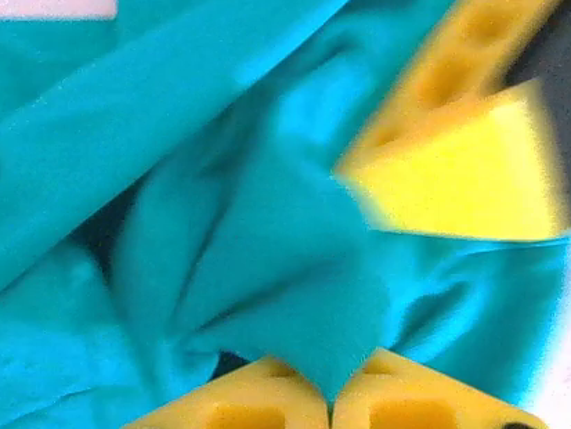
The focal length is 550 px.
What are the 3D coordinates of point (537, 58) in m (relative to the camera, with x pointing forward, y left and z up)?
(0.077, -0.038, 0.023)

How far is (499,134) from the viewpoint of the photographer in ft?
0.263

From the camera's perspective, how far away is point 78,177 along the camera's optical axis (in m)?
0.120

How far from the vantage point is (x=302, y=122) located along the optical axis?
3.78 inches

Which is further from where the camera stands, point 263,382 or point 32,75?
point 32,75

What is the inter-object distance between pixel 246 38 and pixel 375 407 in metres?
0.066

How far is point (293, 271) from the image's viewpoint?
0.297ft

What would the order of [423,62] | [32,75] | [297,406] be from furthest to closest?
1. [32,75]
2. [423,62]
3. [297,406]

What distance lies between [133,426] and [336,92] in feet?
0.205

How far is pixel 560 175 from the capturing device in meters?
0.088

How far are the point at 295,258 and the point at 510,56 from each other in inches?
1.85

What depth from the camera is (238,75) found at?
3.79 inches

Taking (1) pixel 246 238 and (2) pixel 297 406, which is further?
(1) pixel 246 238

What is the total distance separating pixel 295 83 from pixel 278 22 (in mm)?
11

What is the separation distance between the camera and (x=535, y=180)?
8.6 cm

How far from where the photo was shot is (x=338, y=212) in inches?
3.41

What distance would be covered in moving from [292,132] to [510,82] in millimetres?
37

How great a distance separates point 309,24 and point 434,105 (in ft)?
0.088

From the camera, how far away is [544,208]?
0.090 metres

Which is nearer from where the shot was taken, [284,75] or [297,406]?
[297,406]

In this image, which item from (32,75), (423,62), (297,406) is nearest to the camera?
(297,406)

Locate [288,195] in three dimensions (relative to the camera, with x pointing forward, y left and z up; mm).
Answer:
(90, -1, 3)

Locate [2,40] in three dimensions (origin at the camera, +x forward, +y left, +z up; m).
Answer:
(0.255, 0.132, 0.081)
